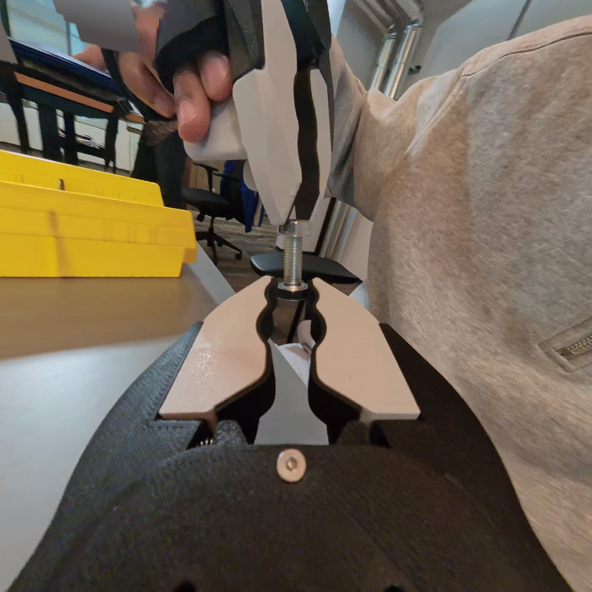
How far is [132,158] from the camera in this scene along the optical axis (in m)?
3.93

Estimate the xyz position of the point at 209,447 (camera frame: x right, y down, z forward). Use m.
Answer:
(-0.018, 0.032, 0.053)

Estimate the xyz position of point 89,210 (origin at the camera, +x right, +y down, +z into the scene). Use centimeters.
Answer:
(-22.3, -9.3, 26.9)

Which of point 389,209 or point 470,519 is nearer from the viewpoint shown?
point 470,519

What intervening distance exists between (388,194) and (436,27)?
133.13 inches

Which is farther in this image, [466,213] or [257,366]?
[466,213]

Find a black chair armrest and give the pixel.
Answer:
(320, 272)

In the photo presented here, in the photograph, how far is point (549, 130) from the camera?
0.19 m

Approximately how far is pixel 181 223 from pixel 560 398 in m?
0.40

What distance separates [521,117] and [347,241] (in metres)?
3.00

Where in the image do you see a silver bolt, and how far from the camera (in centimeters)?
(292,256), 12.5 centimeters

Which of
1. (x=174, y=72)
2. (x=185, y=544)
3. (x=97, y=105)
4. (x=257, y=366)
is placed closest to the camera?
(x=185, y=544)

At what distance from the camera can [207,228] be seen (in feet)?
10.97

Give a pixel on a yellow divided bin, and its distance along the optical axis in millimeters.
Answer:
(80, 240), 281 millimeters

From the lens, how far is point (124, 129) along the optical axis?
3683mm

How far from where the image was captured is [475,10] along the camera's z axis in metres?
2.04

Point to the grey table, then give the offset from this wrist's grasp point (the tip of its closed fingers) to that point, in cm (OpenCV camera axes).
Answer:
(64, 336), offset (-20.5, 4.5, 7.7)

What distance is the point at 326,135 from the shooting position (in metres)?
0.14

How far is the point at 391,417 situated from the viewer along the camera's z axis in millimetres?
63

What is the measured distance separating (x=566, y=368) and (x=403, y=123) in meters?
0.27

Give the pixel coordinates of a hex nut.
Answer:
[291, 292]

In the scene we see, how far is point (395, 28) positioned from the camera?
2.46 meters
